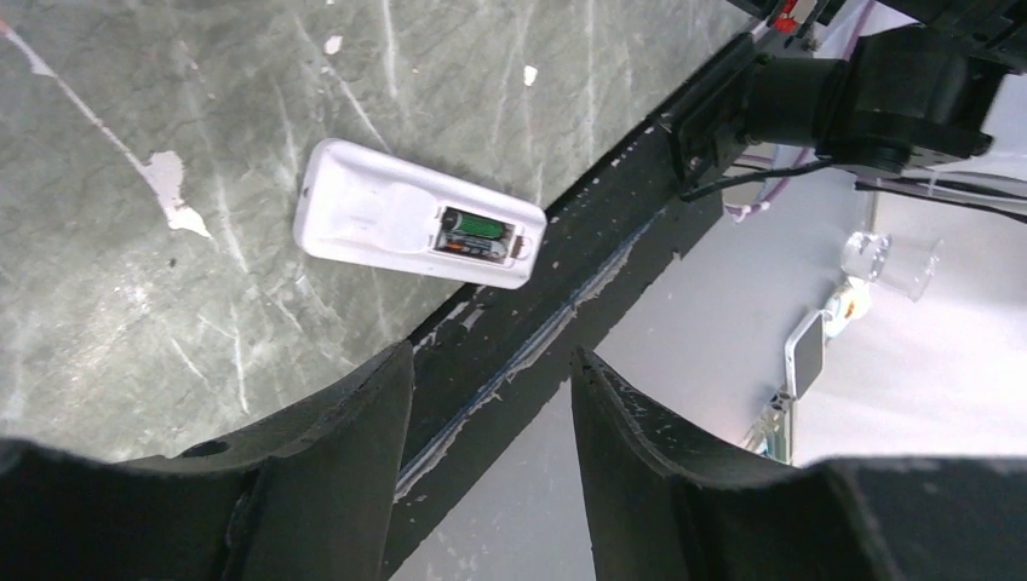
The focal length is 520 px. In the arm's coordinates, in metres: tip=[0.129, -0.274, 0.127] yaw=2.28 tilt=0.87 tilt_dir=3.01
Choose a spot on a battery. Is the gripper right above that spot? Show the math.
Battery: pixel (462, 223)
Going straight down, the gripper lands at: (322, 262)
Error right in the image ≈ 0.061 m
Error up in the image ≈ 0.013 m
Image right, in the arm's axes = (cos(yaw), sin(yaw)) = (cos(2.28), sin(2.28)) = (-0.651, 0.759)
Image up, in the arm's axes = (-sin(yaw), cos(yaw)) = (-0.759, -0.651)
Move = error right × image right + error up × image up = 0.061 × (-0.651, 0.759) + 0.013 × (-0.759, -0.651) = (-0.050, 0.038) m
New position = tip + move = (0.129, -0.274) + (-0.050, 0.038) = (0.079, -0.236) m
Distance to move = √((-0.050)² + 0.038²) = 0.063 m
Lined up (within 0.02 m)? 0.063 ≥ 0.02, so no
